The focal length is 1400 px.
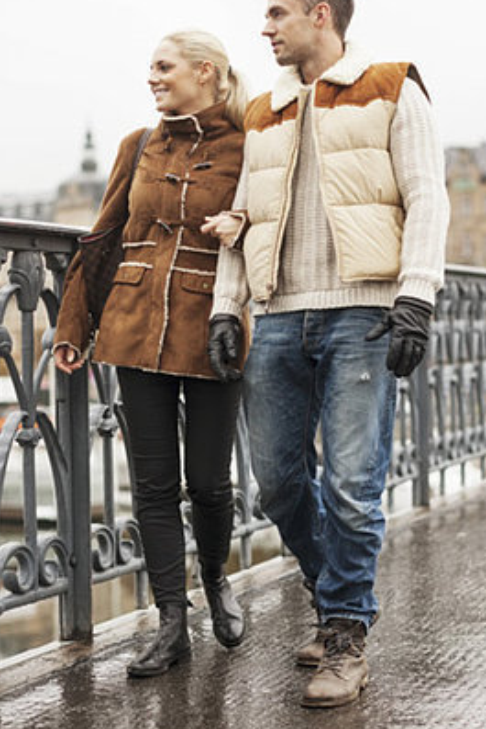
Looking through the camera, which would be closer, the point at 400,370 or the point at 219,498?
the point at 400,370

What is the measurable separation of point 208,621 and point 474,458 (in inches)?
157

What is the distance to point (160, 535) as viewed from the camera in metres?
4.10

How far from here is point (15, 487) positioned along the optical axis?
15.1 feet

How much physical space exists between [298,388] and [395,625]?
1.00m

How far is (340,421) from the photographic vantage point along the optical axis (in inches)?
148

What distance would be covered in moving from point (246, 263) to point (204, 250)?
0.15 meters

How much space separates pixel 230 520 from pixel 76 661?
0.62 metres

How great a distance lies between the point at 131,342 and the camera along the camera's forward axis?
3942 millimetres

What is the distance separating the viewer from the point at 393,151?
12.3 feet

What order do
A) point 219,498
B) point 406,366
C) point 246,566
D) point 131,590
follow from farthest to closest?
point 131,590, point 246,566, point 219,498, point 406,366

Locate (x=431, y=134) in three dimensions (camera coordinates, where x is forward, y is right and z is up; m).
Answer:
(3.72, 0.50, 0.61)

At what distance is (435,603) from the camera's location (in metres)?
4.82

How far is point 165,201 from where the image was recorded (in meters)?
3.96

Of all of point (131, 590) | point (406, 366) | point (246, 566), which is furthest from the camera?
point (131, 590)

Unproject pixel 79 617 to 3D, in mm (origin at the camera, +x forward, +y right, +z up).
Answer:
(4364, -505, -784)

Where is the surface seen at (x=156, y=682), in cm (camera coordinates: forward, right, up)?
(380, -23, -86)

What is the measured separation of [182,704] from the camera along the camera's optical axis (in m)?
3.56

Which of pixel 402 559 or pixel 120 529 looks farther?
pixel 402 559

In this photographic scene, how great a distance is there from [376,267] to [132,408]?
2.82 feet

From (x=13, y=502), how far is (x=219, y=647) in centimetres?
98

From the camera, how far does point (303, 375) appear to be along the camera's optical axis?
3.92 metres

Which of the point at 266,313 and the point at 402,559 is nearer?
the point at 266,313
